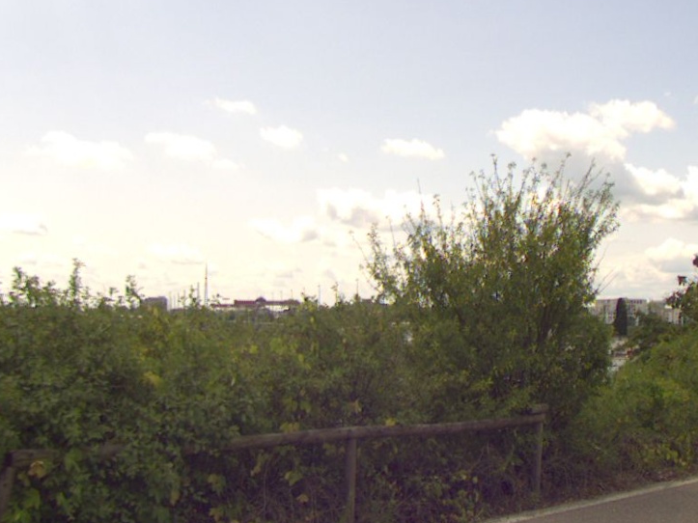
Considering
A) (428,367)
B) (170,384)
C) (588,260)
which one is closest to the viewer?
(170,384)

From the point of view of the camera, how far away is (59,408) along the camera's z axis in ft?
15.8

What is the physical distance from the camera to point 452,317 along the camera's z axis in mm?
8279

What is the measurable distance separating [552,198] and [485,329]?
1.35 meters

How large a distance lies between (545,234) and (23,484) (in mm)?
5443

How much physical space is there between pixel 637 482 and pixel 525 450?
5.57 feet

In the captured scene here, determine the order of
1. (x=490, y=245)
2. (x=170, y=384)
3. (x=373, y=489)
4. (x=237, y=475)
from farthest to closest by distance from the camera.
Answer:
(x=490, y=245), (x=373, y=489), (x=237, y=475), (x=170, y=384)

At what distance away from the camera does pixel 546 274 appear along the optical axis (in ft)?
28.2

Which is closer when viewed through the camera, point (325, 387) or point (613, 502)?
point (325, 387)

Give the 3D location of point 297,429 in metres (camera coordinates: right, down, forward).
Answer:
(-0.33, 1.08, 6.31)

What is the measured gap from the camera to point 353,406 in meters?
6.66

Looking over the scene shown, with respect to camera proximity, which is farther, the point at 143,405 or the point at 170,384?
the point at 170,384

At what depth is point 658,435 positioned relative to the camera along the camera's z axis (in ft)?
34.0

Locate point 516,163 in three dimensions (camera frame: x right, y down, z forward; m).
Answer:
(1.56, -0.86, 9.03)

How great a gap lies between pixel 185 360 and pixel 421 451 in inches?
128

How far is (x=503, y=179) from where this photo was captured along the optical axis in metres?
8.72

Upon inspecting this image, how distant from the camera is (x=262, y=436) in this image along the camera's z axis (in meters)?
5.68

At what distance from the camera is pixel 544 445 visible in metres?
8.89

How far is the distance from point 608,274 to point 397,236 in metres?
2.31

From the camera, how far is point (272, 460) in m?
6.64

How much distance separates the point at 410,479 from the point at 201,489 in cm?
152

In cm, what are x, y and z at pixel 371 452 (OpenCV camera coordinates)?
(17, 138, 709)

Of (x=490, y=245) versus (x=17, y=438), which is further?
(x=490, y=245)
